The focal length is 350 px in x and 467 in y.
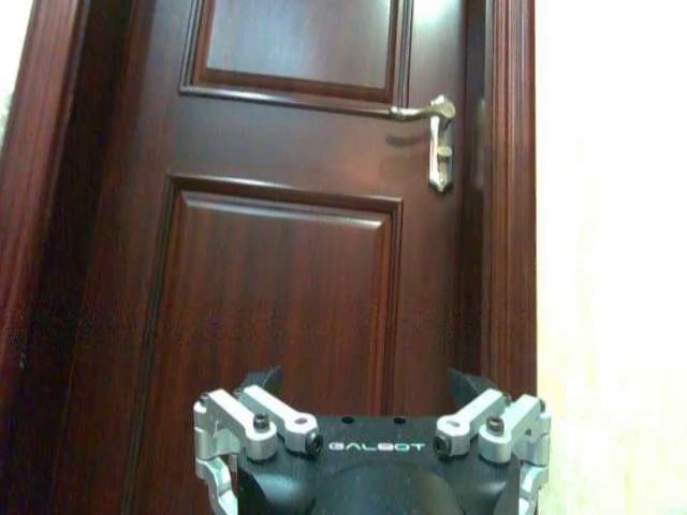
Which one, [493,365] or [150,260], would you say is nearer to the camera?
[493,365]

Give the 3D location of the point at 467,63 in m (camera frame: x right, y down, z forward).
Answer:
(0.218, -0.273, 0.651)

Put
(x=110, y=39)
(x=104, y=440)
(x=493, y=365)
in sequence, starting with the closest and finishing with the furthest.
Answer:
(x=493, y=365), (x=104, y=440), (x=110, y=39)

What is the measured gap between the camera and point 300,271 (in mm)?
607

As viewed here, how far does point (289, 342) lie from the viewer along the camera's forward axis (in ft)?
1.94

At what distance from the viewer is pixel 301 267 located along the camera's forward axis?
1.994ft

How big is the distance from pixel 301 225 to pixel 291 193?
1.86 inches

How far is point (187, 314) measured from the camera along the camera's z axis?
0.59 metres

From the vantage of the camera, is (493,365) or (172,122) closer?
(493,365)

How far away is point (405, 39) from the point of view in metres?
0.67

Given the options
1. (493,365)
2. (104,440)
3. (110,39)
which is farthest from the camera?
(110,39)

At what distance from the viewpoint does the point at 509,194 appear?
518 millimetres

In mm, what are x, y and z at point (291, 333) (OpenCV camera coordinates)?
(-98, 92, 593)

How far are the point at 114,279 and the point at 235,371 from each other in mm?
238

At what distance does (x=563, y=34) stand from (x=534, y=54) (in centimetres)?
7.4

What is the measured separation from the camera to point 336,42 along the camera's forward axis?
670 millimetres

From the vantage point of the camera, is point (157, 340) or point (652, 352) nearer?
point (652, 352)

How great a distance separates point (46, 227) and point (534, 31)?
77.3 cm

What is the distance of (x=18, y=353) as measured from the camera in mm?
488

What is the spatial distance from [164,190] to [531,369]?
624mm

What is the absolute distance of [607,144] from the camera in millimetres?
548

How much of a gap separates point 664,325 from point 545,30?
0.38m

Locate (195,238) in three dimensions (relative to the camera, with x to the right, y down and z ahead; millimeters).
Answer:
(-267, -29, 608)
